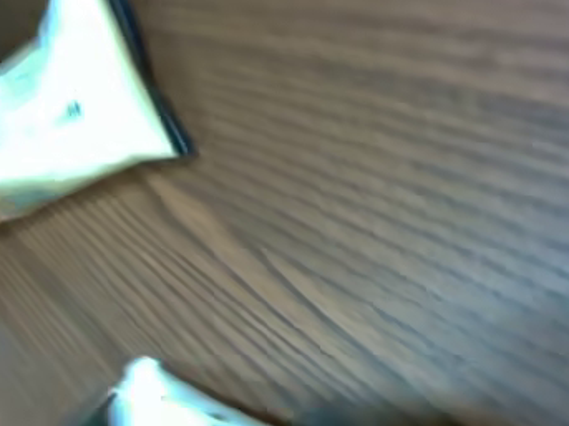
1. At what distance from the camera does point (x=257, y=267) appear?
Roughly 21.6 cm
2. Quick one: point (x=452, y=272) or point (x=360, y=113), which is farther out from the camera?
Point (x=360, y=113)
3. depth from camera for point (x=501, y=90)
Roughly 19.8 cm
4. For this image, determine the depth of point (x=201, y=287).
Roughly 22.4 cm
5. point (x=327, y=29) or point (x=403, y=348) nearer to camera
Point (x=403, y=348)
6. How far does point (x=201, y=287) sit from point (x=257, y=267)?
Roughly 2.7 cm
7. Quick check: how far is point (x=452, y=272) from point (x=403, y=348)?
Roughly 3.0 cm
